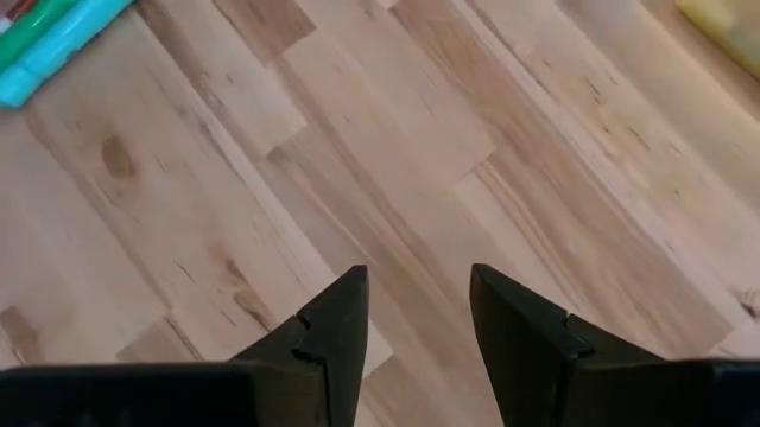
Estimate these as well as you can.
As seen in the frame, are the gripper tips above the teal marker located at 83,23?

No.

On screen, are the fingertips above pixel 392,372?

Yes.

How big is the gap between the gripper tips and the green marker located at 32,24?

It's 11.8 inches.

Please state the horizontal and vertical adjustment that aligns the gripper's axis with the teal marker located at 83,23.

The sideways and vertical offset from the gripper's axis to the teal marker located at 83,23 is 8.0 inches to the left and 3.3 inches up.

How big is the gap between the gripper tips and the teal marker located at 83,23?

It's 11.0 inches.

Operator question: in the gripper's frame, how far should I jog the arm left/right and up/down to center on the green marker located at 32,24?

Shift 9.1 inches to the left and 3.3 inches up.

